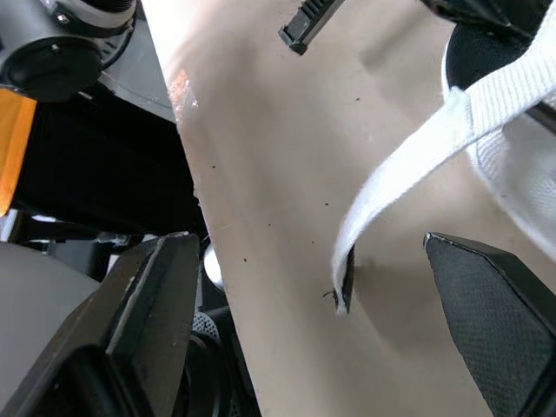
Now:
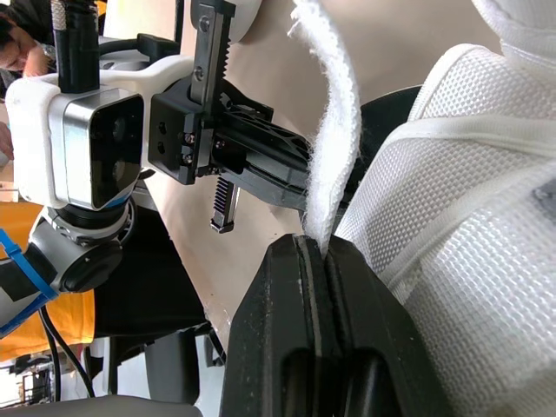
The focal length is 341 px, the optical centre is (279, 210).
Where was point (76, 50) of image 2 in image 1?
out of view
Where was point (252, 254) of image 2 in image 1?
[310, 116]
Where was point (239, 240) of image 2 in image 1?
[291, 99]
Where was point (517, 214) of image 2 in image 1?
out of view
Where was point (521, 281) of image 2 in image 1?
out of view
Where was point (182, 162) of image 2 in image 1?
out of view
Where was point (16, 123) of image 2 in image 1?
out of view
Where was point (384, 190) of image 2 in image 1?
out of view
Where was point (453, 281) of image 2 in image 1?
out of view
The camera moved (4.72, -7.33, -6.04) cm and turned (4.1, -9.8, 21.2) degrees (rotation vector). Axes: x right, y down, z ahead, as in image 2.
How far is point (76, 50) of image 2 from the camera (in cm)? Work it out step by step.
Match in image 1: out of view, so can't triangulate
Depth by eye ≈ 11.5 cm
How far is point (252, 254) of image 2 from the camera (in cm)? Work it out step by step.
Match in image 1: (310, 116)
Lens distortion: small
Without the rotation = (310, 116) rotated by (-4.1, 9.8, -21.2) degrees = (336, 124)
Shift in y = 124 - 254 = -130 px
Pixels from centre = 124 - 210 = -86 px
Depth = (focal length × move down - pixels from centre × move ahead) / shift = (341 × (-7.33) - (-86) × (-6.04)) / (-130) = (-2499.53 - 519.44) / (-130) = -3018.97 / (-130) = 23.2 cm
